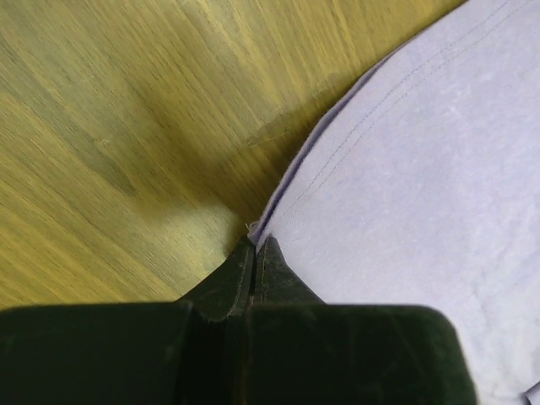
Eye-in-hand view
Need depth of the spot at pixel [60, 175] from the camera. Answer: around 135 millimetres
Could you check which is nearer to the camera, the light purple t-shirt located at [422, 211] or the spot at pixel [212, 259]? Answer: the spot at pixel [212, 259]
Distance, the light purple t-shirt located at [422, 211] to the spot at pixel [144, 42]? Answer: around 172 millimetres
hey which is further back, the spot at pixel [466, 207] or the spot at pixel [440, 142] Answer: the spot at pixel [466, 207]
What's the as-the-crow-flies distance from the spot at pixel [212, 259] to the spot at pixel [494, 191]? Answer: around 181 millimetres
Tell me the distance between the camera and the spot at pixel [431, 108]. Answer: around 170 millimetres
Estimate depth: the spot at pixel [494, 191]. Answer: around 209 millimetres
